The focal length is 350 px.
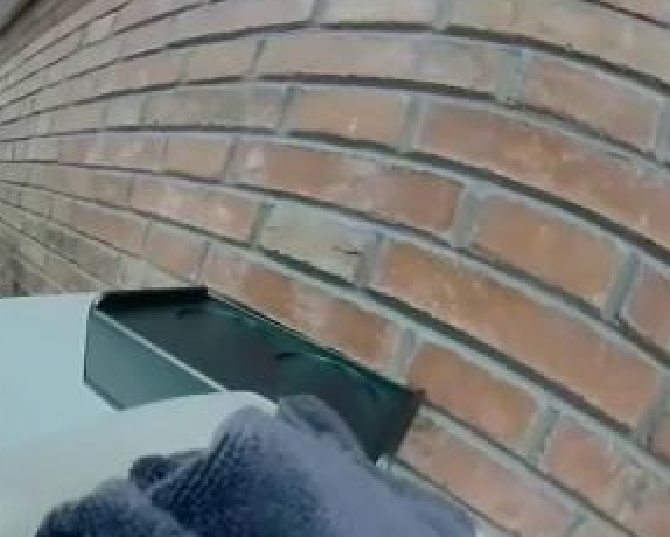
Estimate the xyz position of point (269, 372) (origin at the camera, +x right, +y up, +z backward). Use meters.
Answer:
(-0.043, -0.070, -0.233)

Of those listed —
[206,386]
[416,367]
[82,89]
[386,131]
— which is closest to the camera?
[206,386]

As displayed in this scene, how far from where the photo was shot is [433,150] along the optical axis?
30.1 cm

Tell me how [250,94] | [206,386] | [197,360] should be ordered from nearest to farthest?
[206,386], [197,360], [250,94]

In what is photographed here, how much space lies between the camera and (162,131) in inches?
17.63

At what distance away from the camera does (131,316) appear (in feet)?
0.808

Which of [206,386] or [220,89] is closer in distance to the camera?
[206,386]

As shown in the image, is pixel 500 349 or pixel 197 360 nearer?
pixel 197 360

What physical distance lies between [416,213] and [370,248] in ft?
0.155

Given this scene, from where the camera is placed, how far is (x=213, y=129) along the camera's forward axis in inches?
15.97

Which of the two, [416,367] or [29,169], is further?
[29,169]

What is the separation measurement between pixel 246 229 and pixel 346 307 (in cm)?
13.8

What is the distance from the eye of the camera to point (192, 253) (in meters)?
0.408

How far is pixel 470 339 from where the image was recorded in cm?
27.6

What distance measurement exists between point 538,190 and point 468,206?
52 mm

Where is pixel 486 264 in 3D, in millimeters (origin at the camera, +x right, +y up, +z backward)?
(113, 6, -277)

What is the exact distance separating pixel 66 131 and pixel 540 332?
0.802 meters

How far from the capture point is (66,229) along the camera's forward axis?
571mm

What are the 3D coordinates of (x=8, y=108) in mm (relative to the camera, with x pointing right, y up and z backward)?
(-903, 576, -810)

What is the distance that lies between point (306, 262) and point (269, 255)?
0.143ft

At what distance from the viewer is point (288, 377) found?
236 mm

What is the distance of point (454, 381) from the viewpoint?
0.276 meters

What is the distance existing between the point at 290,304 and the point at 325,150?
146 mm
